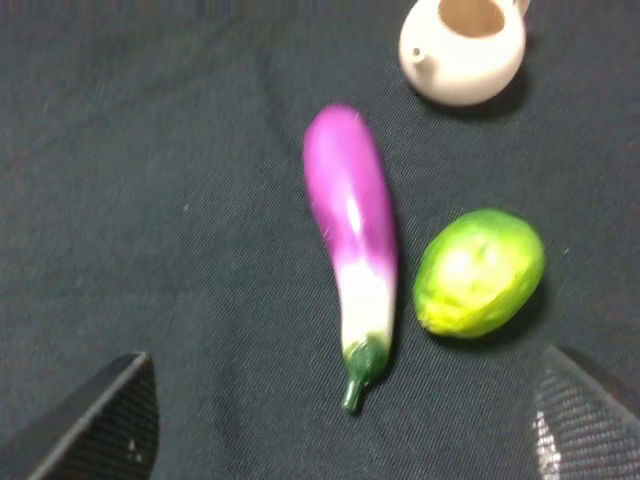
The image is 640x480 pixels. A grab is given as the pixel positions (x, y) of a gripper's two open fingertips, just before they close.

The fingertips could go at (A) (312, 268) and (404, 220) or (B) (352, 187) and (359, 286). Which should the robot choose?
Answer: A

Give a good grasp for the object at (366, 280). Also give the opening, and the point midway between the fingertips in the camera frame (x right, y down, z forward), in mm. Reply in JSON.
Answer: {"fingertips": [[306, 252], [407, 240]], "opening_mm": 66, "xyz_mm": [24, 6, 386]}

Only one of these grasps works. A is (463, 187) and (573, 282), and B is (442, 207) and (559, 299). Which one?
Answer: B

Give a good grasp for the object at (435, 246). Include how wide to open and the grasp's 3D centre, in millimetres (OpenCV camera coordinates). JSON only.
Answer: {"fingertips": [[419, 232], [532, 325]], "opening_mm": 84, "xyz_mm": [91, 24, 361]}

